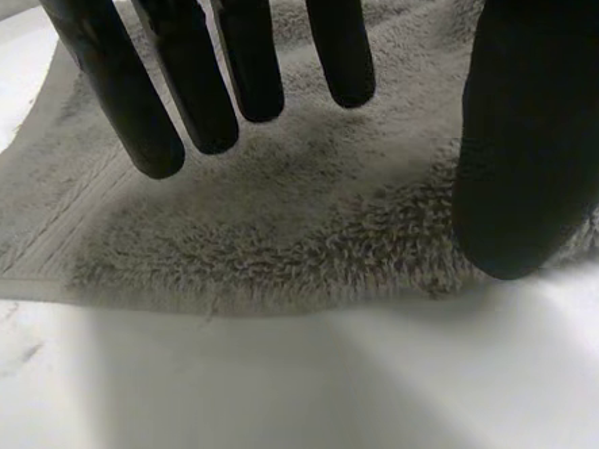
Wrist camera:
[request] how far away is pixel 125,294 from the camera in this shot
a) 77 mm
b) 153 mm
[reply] b)
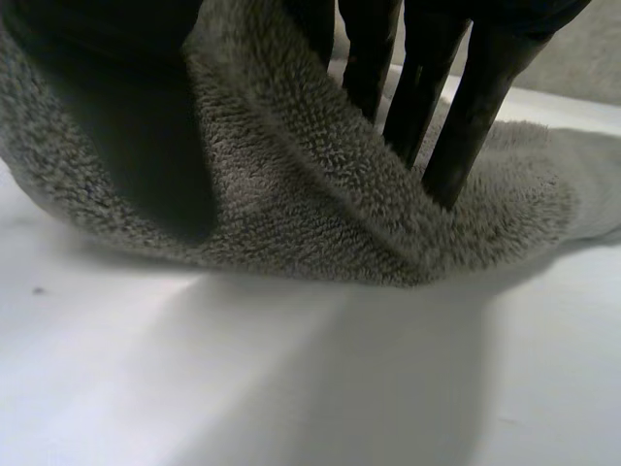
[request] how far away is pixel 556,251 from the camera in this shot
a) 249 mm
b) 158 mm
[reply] b)
